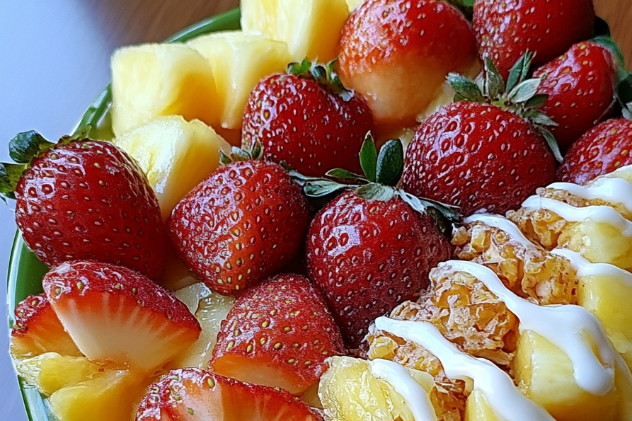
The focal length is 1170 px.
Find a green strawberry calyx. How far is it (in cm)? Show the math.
Pixel: (375, 181)
Edges: (290, 170), (458, 210)
Apparent span = sqrt((458 - 290)**2 + (210 - 170)**2) = 173 px
Real span ~ 3.9 cm
Depth = focal length * real span / apparent span = 1170 * 3.9 / 173 = 26.4 cm
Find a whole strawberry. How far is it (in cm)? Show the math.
Pixel: (373, 245)
Edges: (347, 344), (399, 142)
Apparent span = sqrt((399 - 347)**2 + (344 - 142)**2) = 209 px
Real span ~ 4.7 cm
Depth = focal length * real span / apparent span = 1170 * 4.7 / 209 = 26.3 cm
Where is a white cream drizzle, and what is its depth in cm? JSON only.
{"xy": [499, 399], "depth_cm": 21.8}
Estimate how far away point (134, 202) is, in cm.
26.4
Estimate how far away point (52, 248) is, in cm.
26.1
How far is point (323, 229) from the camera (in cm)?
26.4
